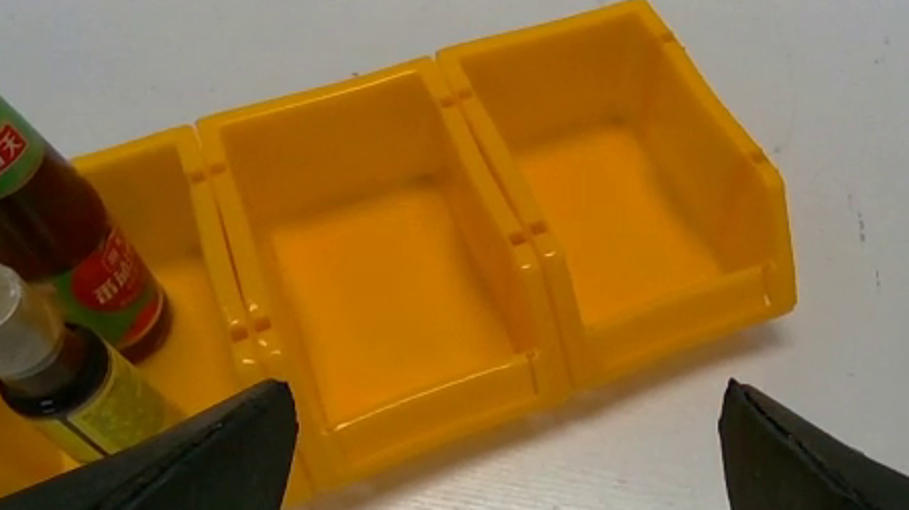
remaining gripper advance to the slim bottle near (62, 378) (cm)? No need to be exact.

7 cm

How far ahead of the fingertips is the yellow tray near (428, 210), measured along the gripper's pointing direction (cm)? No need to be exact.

24 cm

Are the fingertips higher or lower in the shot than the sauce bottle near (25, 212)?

Lower

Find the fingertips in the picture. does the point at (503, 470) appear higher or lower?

Lower

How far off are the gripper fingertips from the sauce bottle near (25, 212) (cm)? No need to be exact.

25 cm

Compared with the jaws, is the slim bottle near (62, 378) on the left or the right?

Left

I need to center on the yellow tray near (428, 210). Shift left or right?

Left

